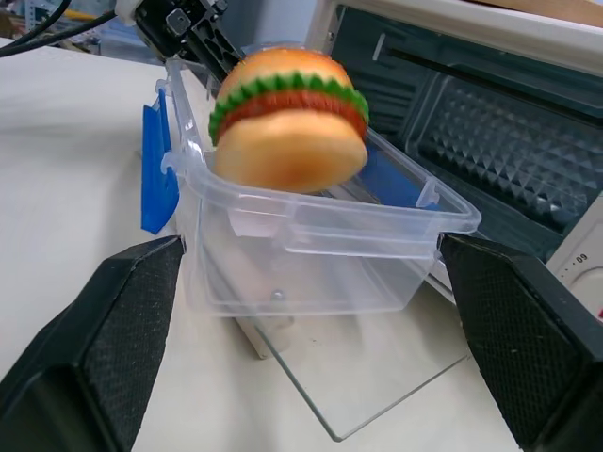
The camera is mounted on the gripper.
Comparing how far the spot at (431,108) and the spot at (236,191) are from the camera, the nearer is the spot at (236,191).
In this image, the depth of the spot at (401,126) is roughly 46 cm.
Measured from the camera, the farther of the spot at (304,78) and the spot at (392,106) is the spot at (392,106).
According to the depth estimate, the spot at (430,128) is 44 cm from the camera.
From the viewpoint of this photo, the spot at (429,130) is 44 cm away.
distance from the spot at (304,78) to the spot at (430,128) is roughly 31 cm
